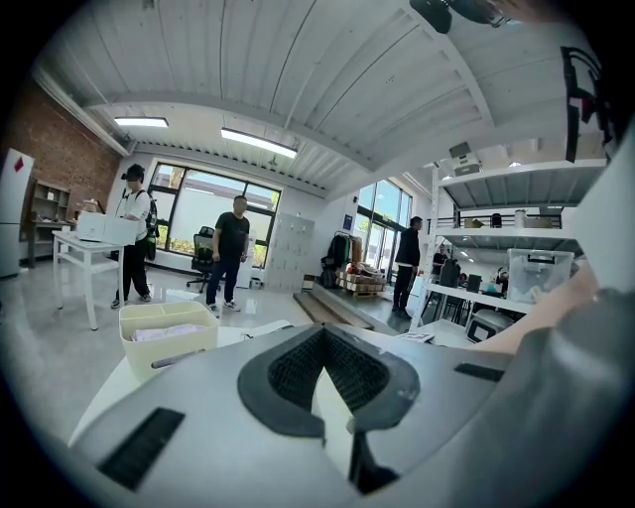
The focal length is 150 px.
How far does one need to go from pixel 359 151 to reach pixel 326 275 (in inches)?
106.97

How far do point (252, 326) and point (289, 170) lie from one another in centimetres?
334.0

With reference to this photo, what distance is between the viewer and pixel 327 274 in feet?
11.777

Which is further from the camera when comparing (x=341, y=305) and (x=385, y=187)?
(x=385, y=187)

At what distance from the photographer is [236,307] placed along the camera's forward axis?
6.487 feet

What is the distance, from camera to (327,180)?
3496 millimetres

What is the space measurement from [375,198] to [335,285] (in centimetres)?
364.8

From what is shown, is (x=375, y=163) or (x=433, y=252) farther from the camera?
(x=375, y=163)

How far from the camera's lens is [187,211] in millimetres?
2886

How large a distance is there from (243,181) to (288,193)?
123.1 cm

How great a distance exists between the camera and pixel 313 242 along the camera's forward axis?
13.254 ft

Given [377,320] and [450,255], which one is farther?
[377,320]

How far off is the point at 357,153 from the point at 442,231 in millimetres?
1994

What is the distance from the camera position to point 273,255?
3.201m

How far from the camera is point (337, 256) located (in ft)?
12.931

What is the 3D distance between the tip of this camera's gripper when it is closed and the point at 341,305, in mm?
2720

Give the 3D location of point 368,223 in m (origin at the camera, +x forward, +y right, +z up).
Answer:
(5.102, 1.707, 0.990)

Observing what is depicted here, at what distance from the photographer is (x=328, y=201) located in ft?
13.646

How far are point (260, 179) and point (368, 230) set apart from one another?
3.797 meters

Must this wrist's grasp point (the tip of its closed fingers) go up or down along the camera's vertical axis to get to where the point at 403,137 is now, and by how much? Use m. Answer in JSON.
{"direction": "up", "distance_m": 1.656}

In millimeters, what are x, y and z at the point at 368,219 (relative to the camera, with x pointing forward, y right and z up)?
(5095, 1709, 1132)

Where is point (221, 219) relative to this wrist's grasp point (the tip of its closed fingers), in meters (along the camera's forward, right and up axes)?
(1.589, -1.275, 0.464)

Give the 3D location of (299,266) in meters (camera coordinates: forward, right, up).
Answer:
(3.458, -0.496, -0.347)

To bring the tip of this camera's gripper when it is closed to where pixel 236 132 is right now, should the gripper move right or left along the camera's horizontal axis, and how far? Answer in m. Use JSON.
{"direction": "left", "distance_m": 1.171}

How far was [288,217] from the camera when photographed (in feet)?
10.816

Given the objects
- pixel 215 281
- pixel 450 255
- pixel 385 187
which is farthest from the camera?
pixel 385 187

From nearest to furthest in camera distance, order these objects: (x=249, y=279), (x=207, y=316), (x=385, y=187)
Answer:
(x=207, y=316)
(x=249, y=279)
(x=385, y=187)
